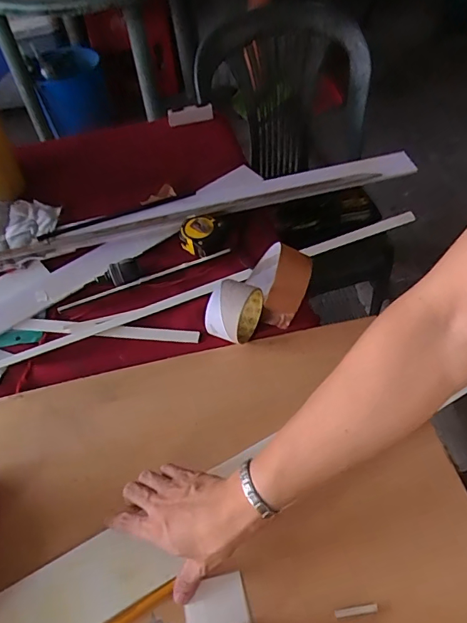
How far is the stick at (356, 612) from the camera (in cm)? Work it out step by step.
Endpoints: (334, 614), (378, 607)
Real size ≈ 4.4 cm
Size in pixels = sqrt((378 - 334)^2 + (614 - 607)^2) = 45 px
Focal length ≈ 440 px
Depth = focal length * real size / size in pixels = 440 * 4.4 / 45 = 43.0 cm
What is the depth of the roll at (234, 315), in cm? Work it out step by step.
Endpoints: (243, 282), (223, 340)
Real size ≈ 8.3 cm
Size in pixels = sqrt((243 - 223)^2 + (340 - 282)^2) = 61 px
Depth = focal length * real size / size in pixels = 440 * 8.3 / 61 = 59.9 cm
